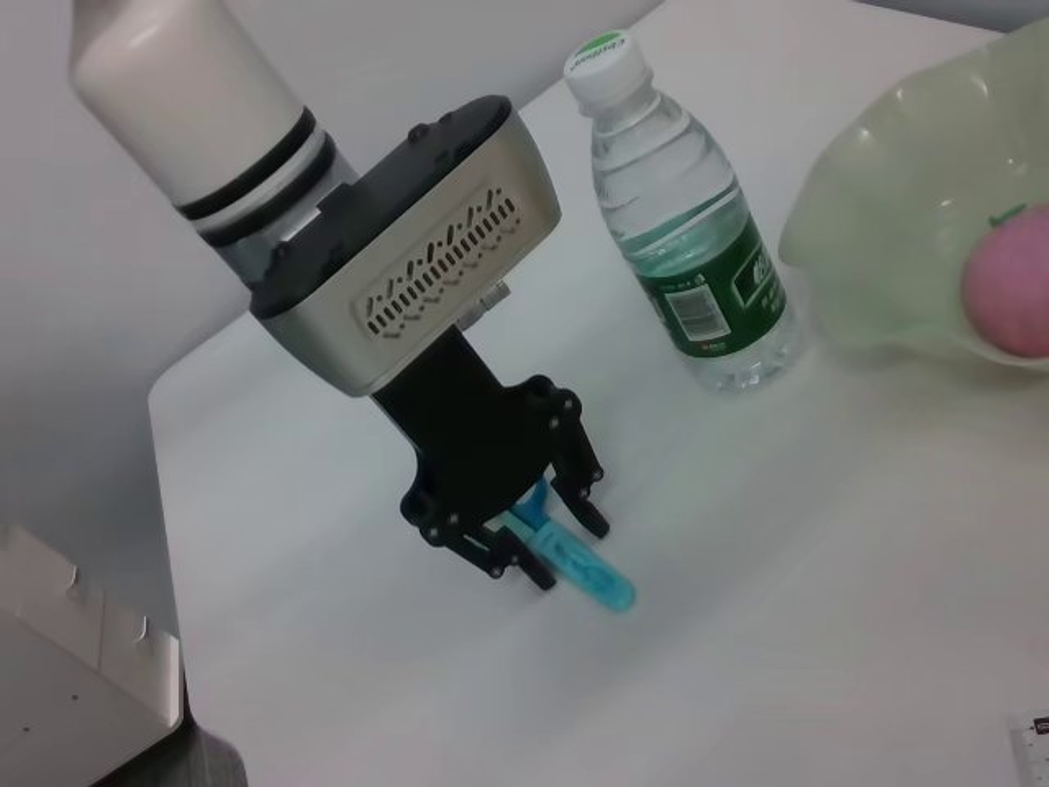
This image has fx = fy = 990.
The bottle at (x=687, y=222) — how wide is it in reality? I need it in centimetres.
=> 5.9 centimetres
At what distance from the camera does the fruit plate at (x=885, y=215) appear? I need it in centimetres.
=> 48.3 centimetres
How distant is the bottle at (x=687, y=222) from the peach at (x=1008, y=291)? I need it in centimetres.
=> 12.8 centimetres
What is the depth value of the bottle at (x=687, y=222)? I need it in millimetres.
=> 425 millimetres
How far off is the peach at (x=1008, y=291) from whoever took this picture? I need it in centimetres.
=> 38.8 centimetres
